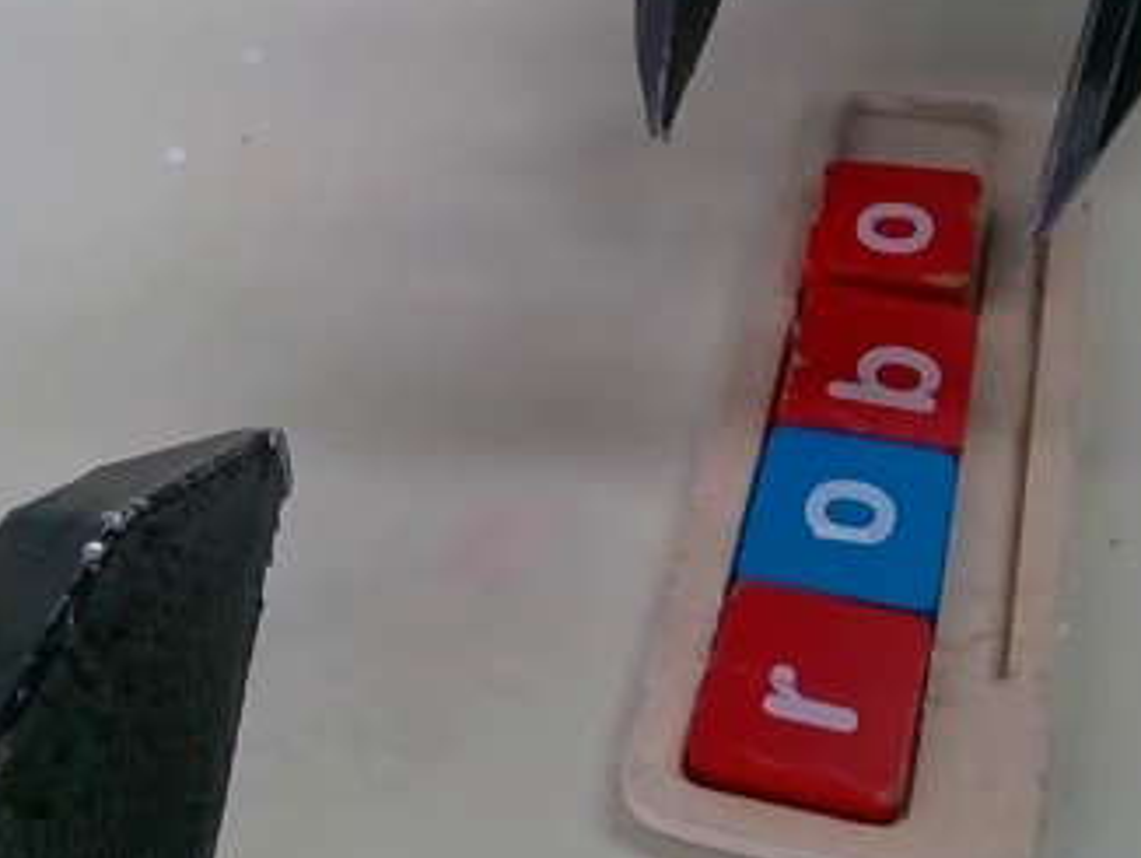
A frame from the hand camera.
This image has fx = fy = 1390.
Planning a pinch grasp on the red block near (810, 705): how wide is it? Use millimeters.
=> 31
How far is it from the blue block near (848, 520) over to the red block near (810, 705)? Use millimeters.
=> 33
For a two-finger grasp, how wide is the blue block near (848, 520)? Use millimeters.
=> 30
